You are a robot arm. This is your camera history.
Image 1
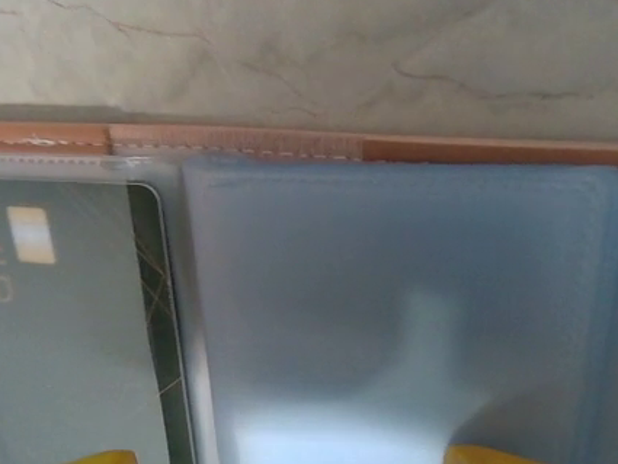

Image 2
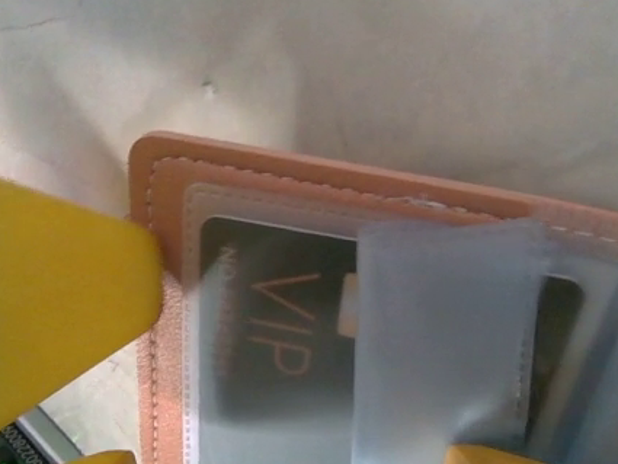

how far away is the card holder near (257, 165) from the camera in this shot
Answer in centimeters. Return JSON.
{"estimate_cm": 8.6}
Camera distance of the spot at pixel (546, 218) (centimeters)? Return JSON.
{"estimate_cm": 7.5}
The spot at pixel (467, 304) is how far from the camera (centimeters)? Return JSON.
{"estimate_cm": 8.0}
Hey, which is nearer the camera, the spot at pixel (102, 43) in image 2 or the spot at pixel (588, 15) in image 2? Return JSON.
{"estimate": "spot at pixel (588, 15) in image 2"}
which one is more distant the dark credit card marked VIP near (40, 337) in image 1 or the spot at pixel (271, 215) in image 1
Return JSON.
{"estimate": "dark credit card marked VIP near (40, 337) in image 1"}
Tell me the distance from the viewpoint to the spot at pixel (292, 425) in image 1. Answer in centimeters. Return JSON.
{"estimate_cm": 9.7}
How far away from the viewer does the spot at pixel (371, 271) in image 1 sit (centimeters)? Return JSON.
{"estimate_cm": 8.3}
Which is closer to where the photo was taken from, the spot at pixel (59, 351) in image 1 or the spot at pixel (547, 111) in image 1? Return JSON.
{"estimate": "spot at pixel (547, 111) in image 1"}
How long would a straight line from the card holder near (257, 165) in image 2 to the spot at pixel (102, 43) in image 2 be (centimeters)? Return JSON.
{"estimate_cm": 7.7}
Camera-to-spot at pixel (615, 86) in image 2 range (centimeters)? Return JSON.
{"estimate_cm": 7.3}
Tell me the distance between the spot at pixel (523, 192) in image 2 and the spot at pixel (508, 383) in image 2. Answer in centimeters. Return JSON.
{"estimate_cm": 2.8}
